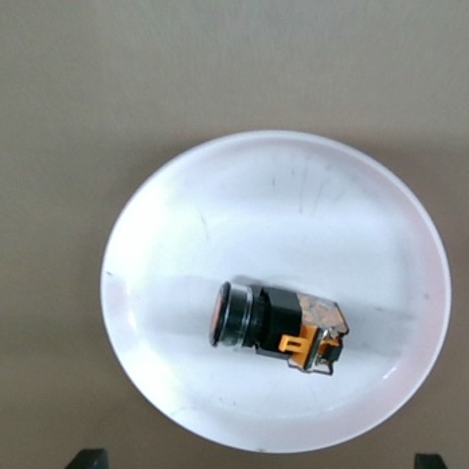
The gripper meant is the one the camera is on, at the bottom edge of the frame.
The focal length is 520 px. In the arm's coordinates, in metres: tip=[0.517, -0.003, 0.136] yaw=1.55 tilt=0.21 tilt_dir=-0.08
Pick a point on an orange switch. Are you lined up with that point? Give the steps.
Orange switch: pixel (274, 323)
Spot straight below the gripper: (278, 330)
Gap right in the picture ≈ -0.002 m
Gap up in the picture ≈ 0.003 m
Picture right, in the arm's axes = (cos(yaw), sin(yaw)) = (cos(1.55), sin(1.55)) = (0.021, 1.000)
Picture up, in the arm's axes = (-sin(yaw), cos(yaw)) = (-1.000, 0.021)
Move = gap right × picture right + gap up × picture up = -0.002 × (0.021, 1.000) + 0.003 × (-1.000, 0.021) = (-0.003, -0.002) m
New position = tip + move = (0.517, -0.003) + (-0.003, -0.002) = (0.514, -0.005) m
Distance to move = √((-0.003)² + (-0.002)²) = 0.004 m
Lined up (within 0.02 m)? 0.004 < 0.02, so yes
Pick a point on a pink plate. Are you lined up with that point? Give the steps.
Pink plate: pixel (391, 234)
Spot straight below the gripper: (278, 330)
Gap right in the picture ≈ 0.059 m
Gap up in the picture ≈ 0.040 m
Picture right, in the arm's axes = (cos(yaw), sin(yaw)) = (cos(1.55), sin(1.55)) = (0.021, 1.000)
Picture up, in the arm's axes = (-sin(yaw), cos(yaw)) = (-1.000, 0.021)
Move = gap right × picture right + gap up × picture up = 0.059 × (0.021, 1.000) + 0.040 × (-1.000, 0.021) = (-0.039, 0.060) m
New position = tip + move = (0.517, -0.003) + (-0.039, 0.060) = (0.478, 0.057) m
Distance to move = √((-0.039)² + 0.060²) = 0.072 m
Lined up (within 0.02 m)? 0.072 ≥ 0.02, so no
